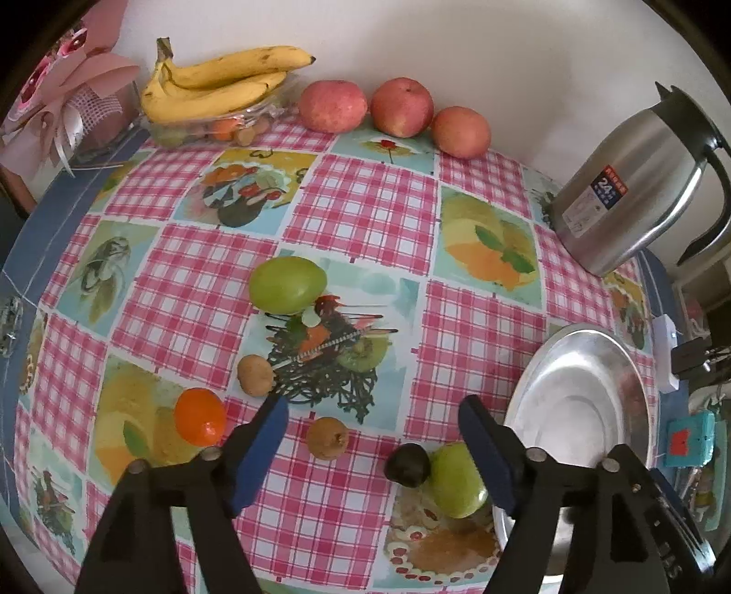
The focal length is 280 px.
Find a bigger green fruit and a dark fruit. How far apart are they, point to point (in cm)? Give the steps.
Bigger green fruit: pixel (288, 283), depth ≈ 16.9 cm
Dark fruit: pixel (407, 465), depth ≈ 15.1 cm
Offset in the image plane ≈ 13.2 cm
Depth offset = 16.9 - 15.1 = 1.8 cm
Straight-line distance = √(offset in the image plane² + depth offset²) = √(13.2² + 1.8²) = 13.3 cm
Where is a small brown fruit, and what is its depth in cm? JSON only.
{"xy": [326, 437], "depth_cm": 14.8}
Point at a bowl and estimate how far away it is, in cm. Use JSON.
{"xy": [575, 401], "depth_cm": 20.4}
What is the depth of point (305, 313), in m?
0.196
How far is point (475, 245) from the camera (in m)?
0.238
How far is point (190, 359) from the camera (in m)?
0.170
